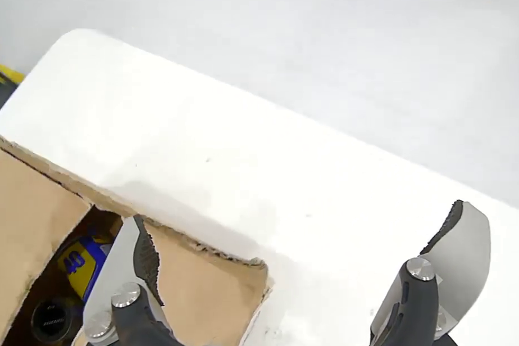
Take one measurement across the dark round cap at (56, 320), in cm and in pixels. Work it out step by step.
True size ≈ 5.2 cm
Endpoints: (56, 296), (56, 344)
Apparent size = 344 - 296 = 48 px
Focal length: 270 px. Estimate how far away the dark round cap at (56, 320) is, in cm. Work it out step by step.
Depth = focal length × true size / apparent size = 270 × 5.2 / 48 = 29.2 cm
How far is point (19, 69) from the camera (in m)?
1.285
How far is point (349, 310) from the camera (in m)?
0.375
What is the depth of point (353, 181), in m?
0.415
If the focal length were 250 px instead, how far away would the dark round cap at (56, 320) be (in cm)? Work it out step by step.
Depth = focal length × true size / apparent size = 250 × 5.2 / 48 = 27.1 cm
